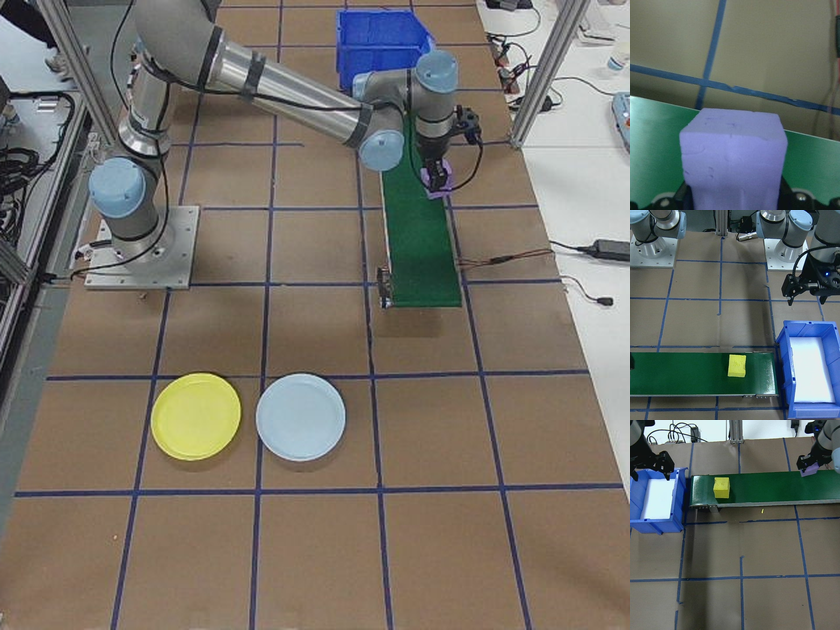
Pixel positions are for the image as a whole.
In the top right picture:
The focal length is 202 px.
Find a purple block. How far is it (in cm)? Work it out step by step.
Location: (733, 162)
Endpoints: (681, 158), (784, 158)
Size in the image = 784 - 681 = 103 px
Real size ~ 5.7 cm
Depth = focal length * real size / size in the image = 202 * 5.7 / 103 = 11.2 cm
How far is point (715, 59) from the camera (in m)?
0.293
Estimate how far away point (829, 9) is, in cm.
29.6
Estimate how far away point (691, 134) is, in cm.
11.2
